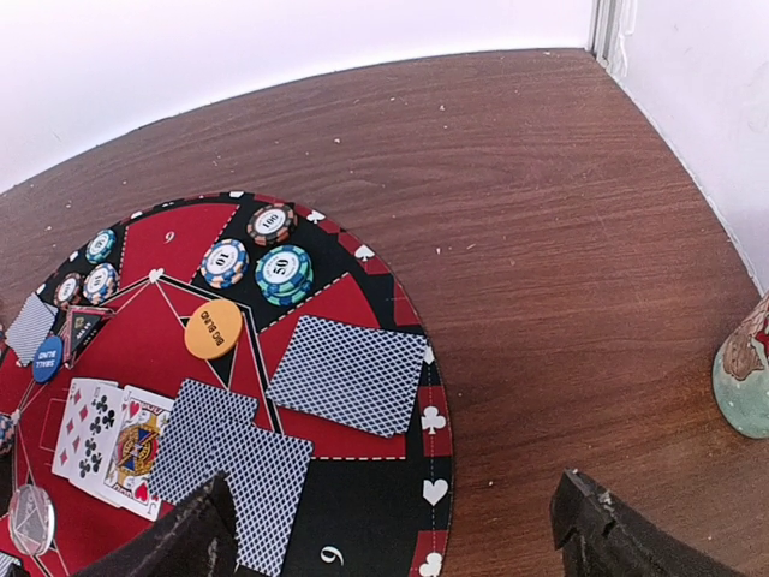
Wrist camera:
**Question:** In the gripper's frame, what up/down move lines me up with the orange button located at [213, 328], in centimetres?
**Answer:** down by 5.2 cm

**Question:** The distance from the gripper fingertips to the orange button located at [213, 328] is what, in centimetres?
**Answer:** 22.4 cm

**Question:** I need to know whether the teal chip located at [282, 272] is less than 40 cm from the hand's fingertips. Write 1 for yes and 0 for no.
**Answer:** 1

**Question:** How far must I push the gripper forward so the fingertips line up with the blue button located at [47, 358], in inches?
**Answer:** 6.6 in

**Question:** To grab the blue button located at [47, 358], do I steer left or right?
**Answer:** left

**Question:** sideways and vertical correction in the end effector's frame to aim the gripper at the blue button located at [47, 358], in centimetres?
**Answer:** left by 32.3 cm, down by 9.0 cm

